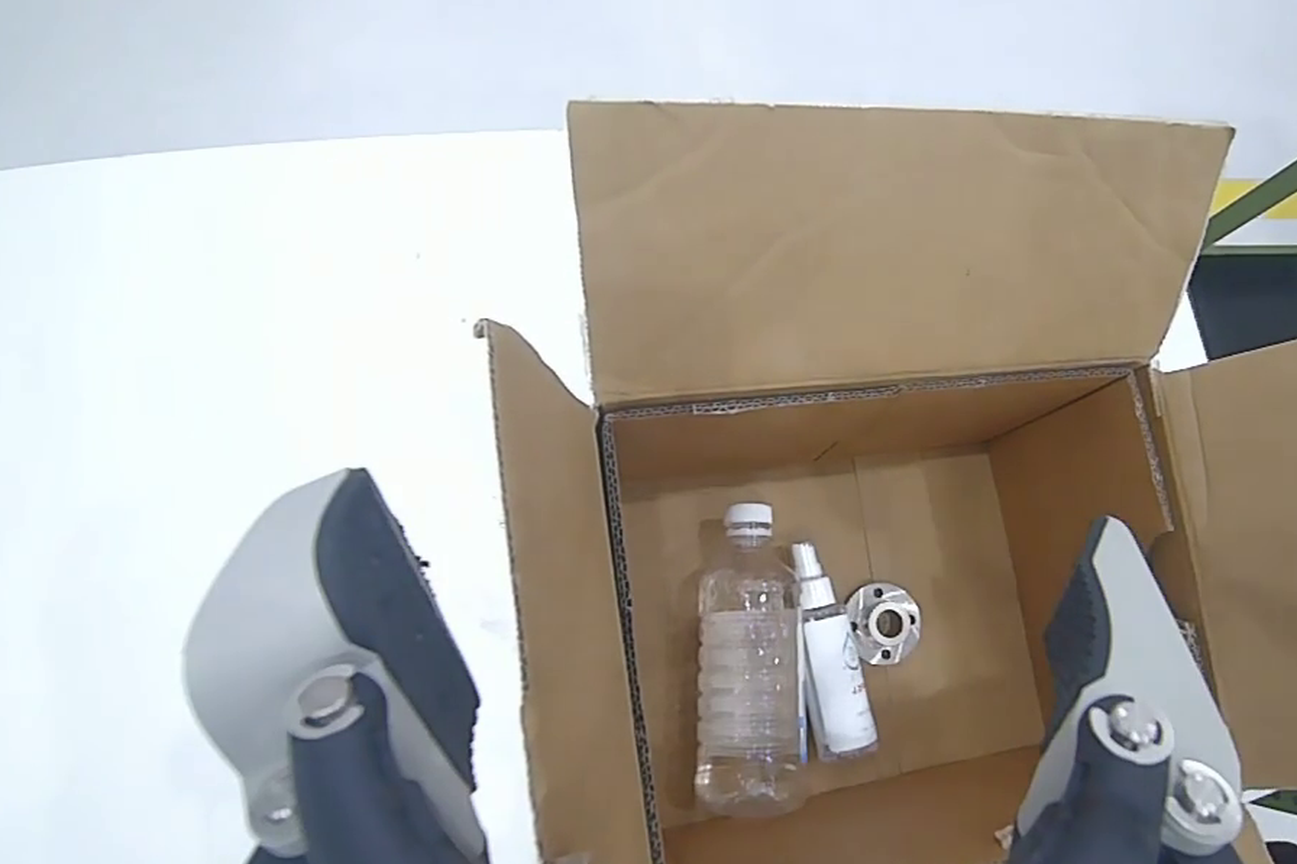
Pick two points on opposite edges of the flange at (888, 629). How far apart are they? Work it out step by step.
Real size: about 5.7 cm
Opposite edges: (873, 583), (899, 662)
Size in pixels = sqrt((899 - 873)^2 + (662 - 583)^2) = 83 px
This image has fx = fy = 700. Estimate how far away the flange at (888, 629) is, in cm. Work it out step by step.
Distance from the camera = focal length * real size / size in pixels = 700 * 5.7 / 83 = 48.1 cm
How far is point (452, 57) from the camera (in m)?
1.13
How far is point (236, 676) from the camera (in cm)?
7.8
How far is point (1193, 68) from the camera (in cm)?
156.7
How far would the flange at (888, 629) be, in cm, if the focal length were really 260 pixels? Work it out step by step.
Distance from the camera = focal length * real size / size in pixels = 260 * 5.7 / 83 = 17.9 cm
